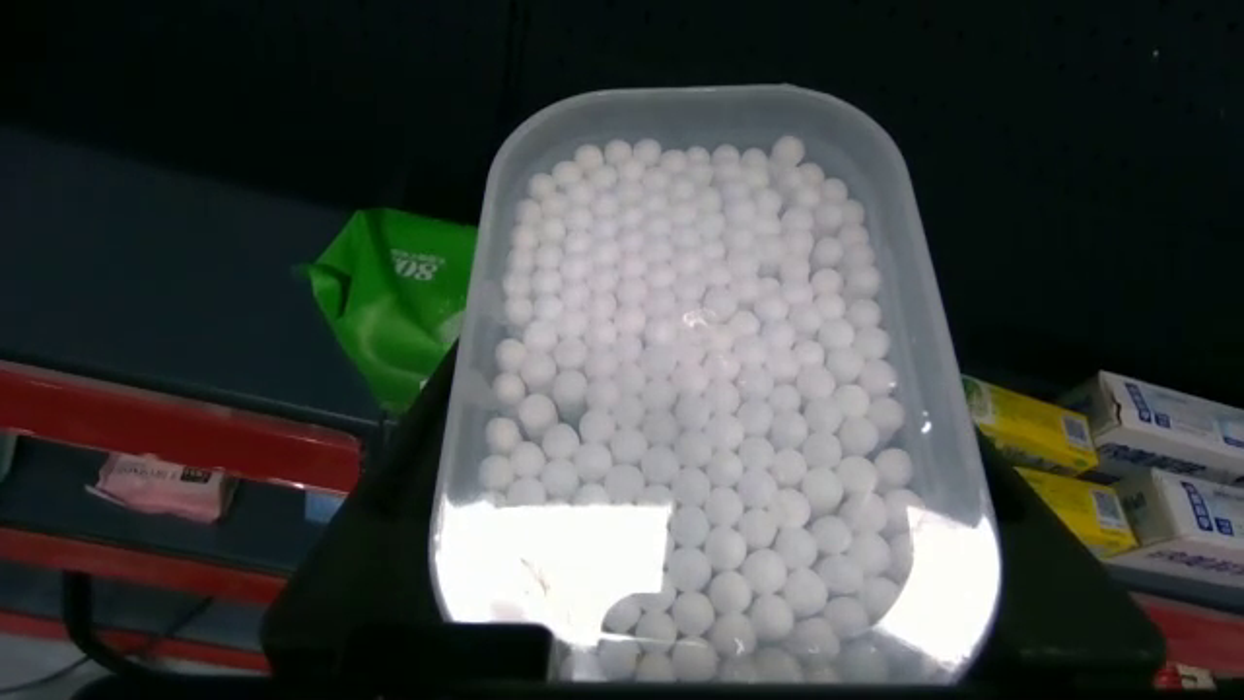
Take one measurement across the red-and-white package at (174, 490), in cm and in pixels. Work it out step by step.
Real span ≈ 12.7 cm
Edges: (100, 475), (228, 501)
Apparent span = √((228 − 100)² + (501 − 475)²) = 131 px
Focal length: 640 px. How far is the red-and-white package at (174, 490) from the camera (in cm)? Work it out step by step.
Distance = focal length × real span ÷ apparent span = 640 × 12.7 ÷ 131 = 62.0 cm
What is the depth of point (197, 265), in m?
0.356
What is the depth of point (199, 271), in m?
0.354
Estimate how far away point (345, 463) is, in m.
0.333
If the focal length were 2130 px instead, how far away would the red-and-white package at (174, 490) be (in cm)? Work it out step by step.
Distance = focal length × real span ÷ apparent span = 2130 × 12.7 ÷ 131 = 206.5 cm
